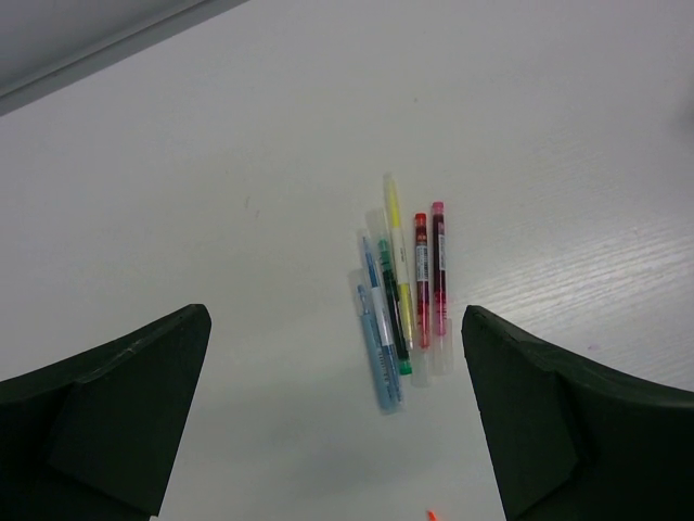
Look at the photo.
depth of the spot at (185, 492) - 0.357 m
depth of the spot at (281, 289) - 0.373 m
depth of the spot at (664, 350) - 0.303 m
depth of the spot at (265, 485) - 0.344 m
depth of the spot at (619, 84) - 0.345 m
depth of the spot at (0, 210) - 0.459 m
